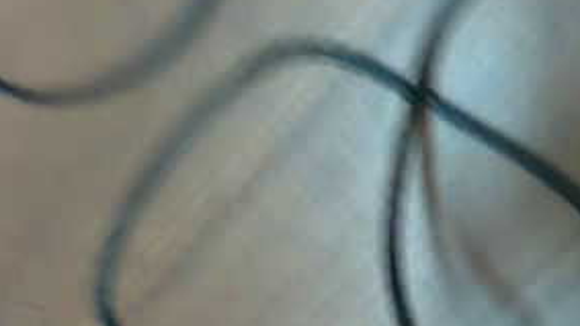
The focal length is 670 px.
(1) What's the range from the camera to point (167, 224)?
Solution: Its depth is about 0.242 metres.
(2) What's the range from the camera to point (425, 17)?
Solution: Its depth is about 0.200 metres.
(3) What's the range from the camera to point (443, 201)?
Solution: Its depth is about 0.203 metres.
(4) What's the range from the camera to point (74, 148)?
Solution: Its depth is about 0.253 metres.
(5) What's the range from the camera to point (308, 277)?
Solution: Its depth is about 0.223 metres.
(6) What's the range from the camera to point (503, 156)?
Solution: Its depth is about 0.195 metres.
